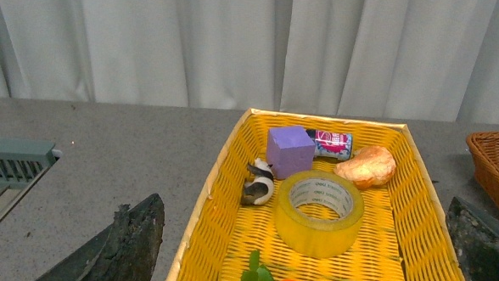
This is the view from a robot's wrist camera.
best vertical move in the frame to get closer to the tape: down
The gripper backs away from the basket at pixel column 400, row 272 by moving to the left.
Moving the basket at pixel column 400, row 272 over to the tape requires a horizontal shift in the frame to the left.
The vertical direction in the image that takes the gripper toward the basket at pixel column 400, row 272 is down.
